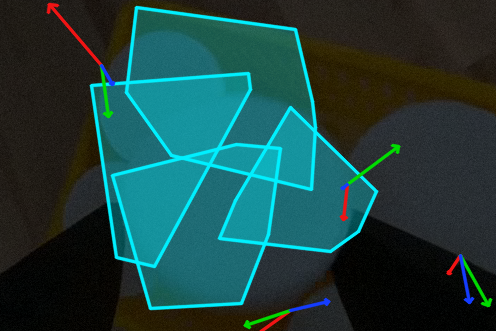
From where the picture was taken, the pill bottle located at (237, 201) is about 3 inches away.
